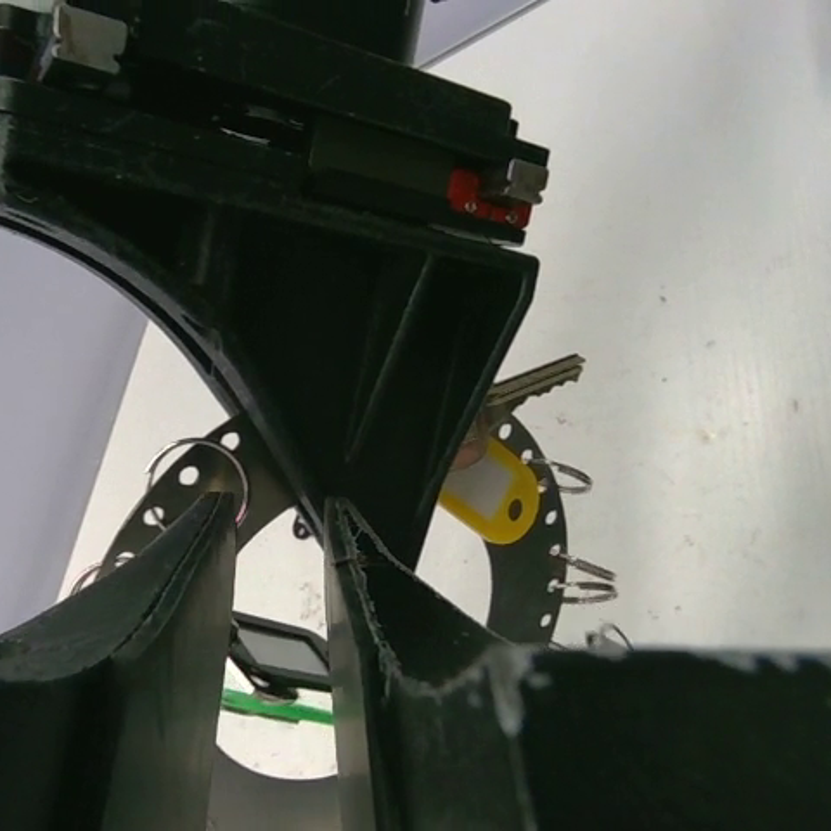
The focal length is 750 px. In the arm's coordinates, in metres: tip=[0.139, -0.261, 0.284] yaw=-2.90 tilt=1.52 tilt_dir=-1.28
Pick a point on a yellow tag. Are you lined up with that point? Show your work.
Yellow tag: pixel (489, 492)
Going straight down, the gripper lands at: (718, 750)
Gap right in the image ≈ 0.018 m (measured in the arm's xy plane; from this camera angle, the point appears left of the landing spot)
Gap up in the image ≈ 0.022 m
Image right, in the arm's axes = (cos(yaw), sin(yaw)) = (cos(-2.90), sin(-2.90)) = (-0.971, -0.239)
Image up, in the arm's axes = (-sin(yaw), cos(yaw)) = (0.239, -0.971)
Move = gap right × image right + gap up × image up = 0.018 × (-0.971, -0.239) + 0.022 × (0.239, -0.971) = (-0.012, -0.026) m
Target = tip + move = (0.139, -0.261) + (-0.012, -0.026) = (0.127, -0.287) m
Length of the move = √((-0.012)² + (-0.026)²) = 0.029 m
Lined up (within 0.02 m)? 0.029 ≥ 0.02, so no
